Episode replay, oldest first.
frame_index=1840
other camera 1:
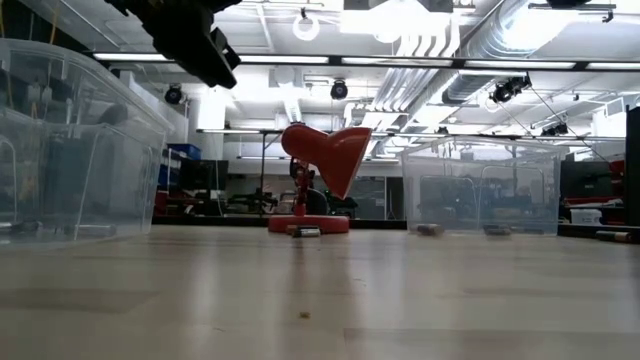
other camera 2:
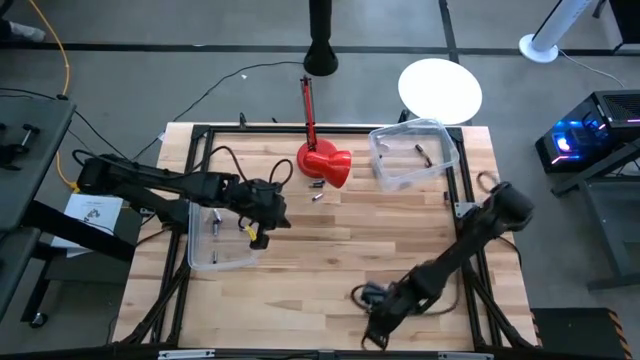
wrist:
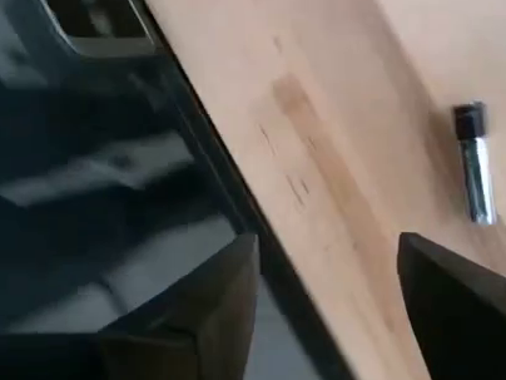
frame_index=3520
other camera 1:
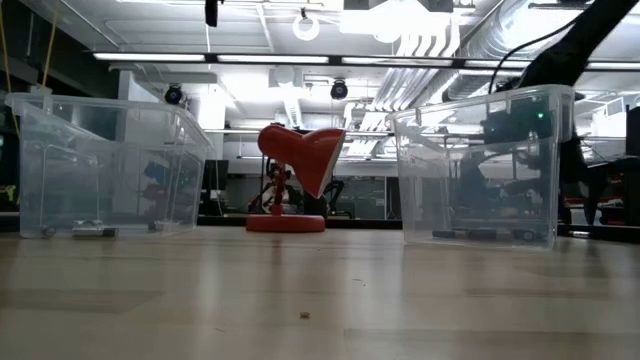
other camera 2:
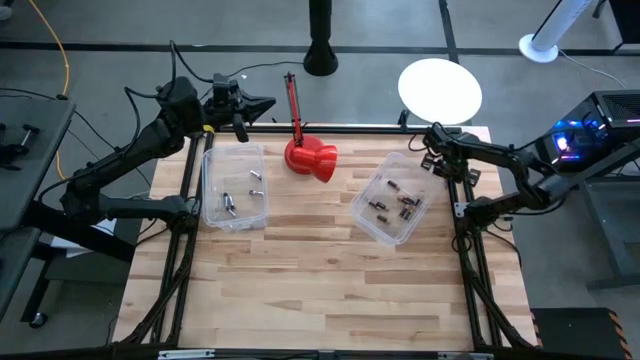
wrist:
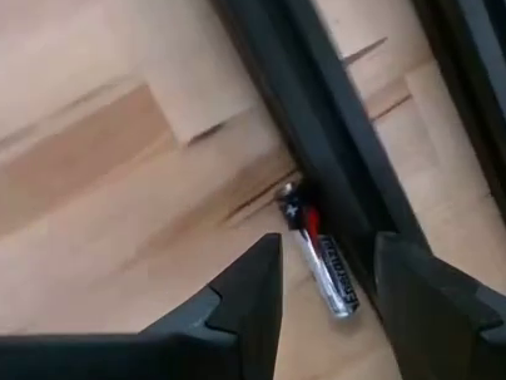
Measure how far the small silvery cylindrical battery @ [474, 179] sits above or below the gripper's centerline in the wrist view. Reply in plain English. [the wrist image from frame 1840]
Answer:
0.003 metres up in the tool frame.
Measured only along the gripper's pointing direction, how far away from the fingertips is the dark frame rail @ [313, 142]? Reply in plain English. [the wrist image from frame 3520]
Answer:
0.012 metres forward.
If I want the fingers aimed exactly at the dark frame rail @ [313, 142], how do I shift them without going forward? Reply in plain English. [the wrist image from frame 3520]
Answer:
The move is 0.005 metres left and 0.026 metres up.
